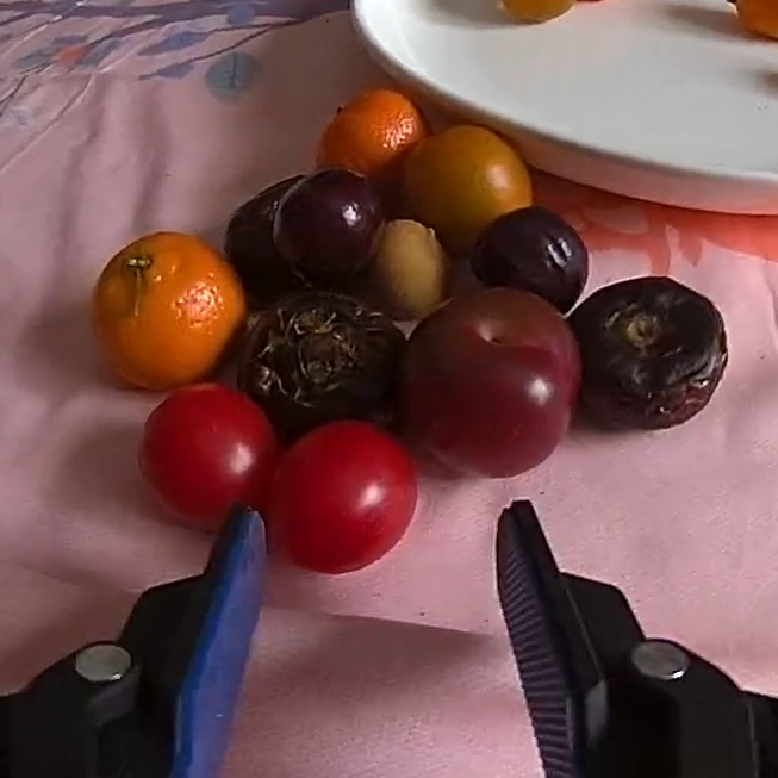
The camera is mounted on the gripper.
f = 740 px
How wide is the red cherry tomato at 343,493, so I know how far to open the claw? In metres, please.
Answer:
0.028 metres
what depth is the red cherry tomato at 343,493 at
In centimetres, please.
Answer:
13.8 centimetres
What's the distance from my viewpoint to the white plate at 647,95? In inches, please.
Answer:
10.0 inches
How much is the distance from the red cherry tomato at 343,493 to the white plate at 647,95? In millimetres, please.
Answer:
198 millimetres
